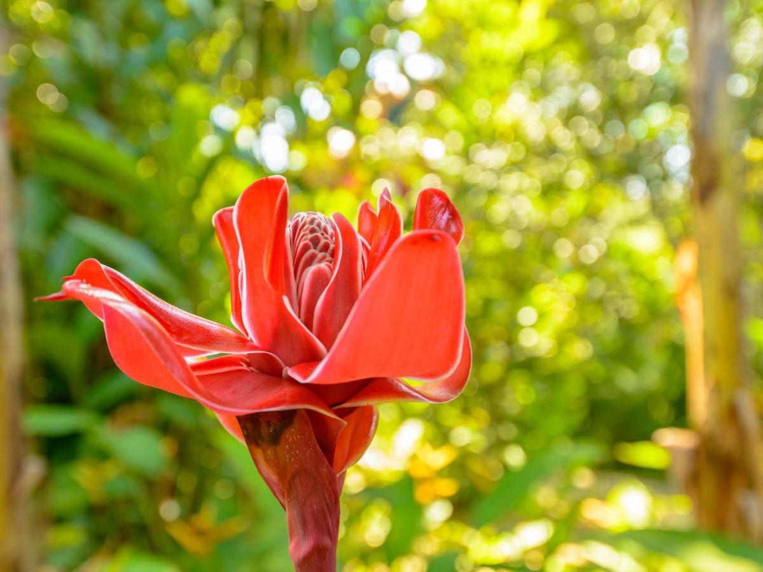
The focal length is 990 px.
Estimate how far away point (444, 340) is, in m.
0.314
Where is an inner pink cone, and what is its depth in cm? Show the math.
Position in the image: (309, 260)
Opposite edges: (308, 327), (311, 213)
Size in the image = sqrt((311 - 308)**2 + (327 - 213)**2) = 114 px
True size ~ 4.5 cm
Distance from the camera = focal length * true size / size in the image = 990 * 4.5 / 114 = 39.1 cm
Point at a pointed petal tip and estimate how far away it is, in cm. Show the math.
Position in the image: (438, 213)
Opposite edges: (419, 197), (463, 236)
Size in the image = sqrt((463 - 419)**2 + (236 - 197)**2) = 59 px
True size ~ 2.3 cm
Distance from the camera = focal length * true size / size in the image = 990 * 2.3 / 59 = 38.6 cm
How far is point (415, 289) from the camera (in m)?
0.306
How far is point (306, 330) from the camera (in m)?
0.358
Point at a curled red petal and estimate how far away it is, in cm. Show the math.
Position in the image: (173, 369)
Opposite edges: (63, 289), (333, 415)
Size in the image = sqrt((333 - 63)**2 + (415 - 289)**2) = 298 px
True size ~ 9.5 cm
Distance from the camera = focal length * true size / size in the image = 990 * 9.5 / 298 = 31.6 cm
